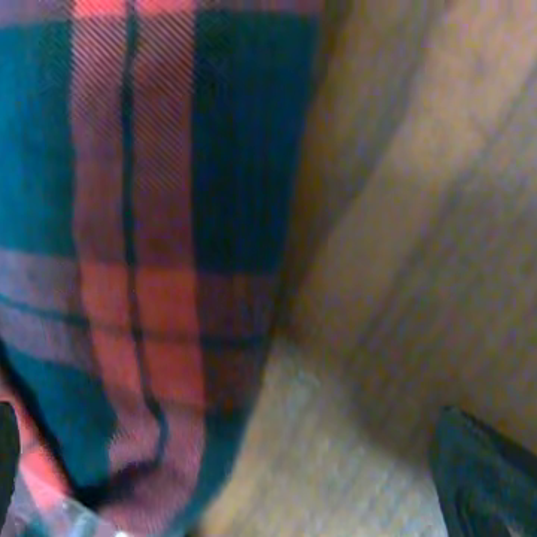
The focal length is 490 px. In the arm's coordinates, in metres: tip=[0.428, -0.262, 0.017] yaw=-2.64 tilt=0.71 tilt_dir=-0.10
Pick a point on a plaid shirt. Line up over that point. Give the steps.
Plaid shirt: pixel (69, 132)
Spot straight below the gripper: (285, 408)
Gap right in the picture ≈ -0.034 m
Gap up in the picture ≈ 0.062 m
Picture right, in the arm's axes = (cos(yaw), sin(yaw)) = (cos(-2.64), sin(-2.64)) = (-0.877, -0.481)
Picture up, in the arm's axes = (-sin(yaw), cos(yaw)) = (0.481, -0.877)
Move = gap right * picture right + gap up * picture up = -0.034 * (-0.877, -0.481) + 0.062 * (0.481, -0.877) = (0.060, -0.038) m
New position = tip + move = (0.428, -0.262) + (0.060, -0.038) = (0.488, -0.300) m
Length of the move = sqrt(0.060^2 + (-0.038)^2) = 0.071 m
Lined up already (within 0.02 m)? 0.071 >= 0.02, so no
